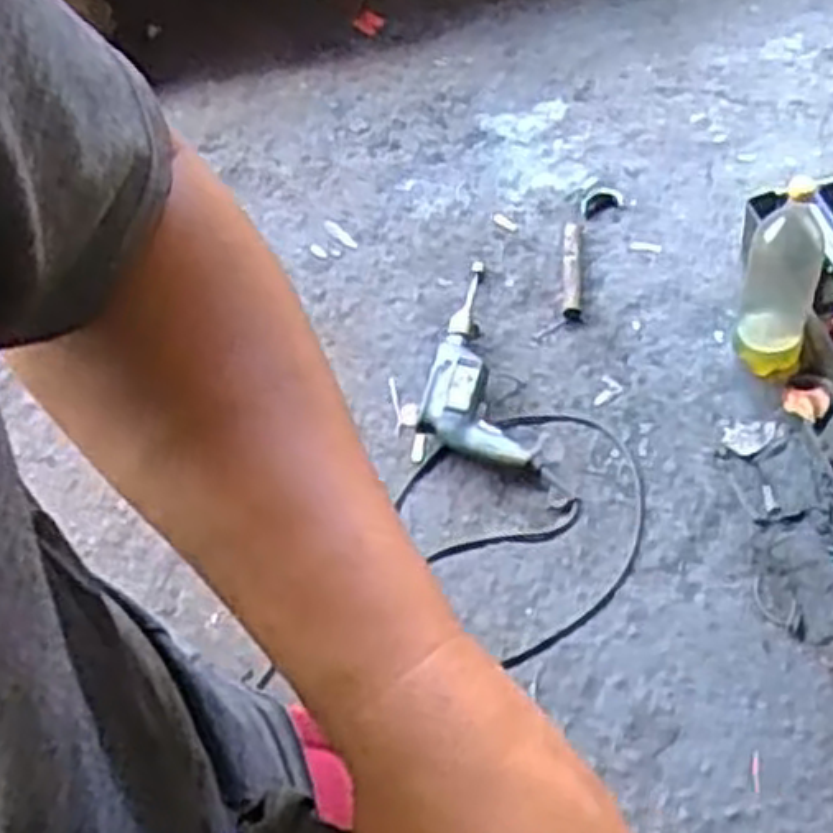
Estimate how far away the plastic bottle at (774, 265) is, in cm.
162.8
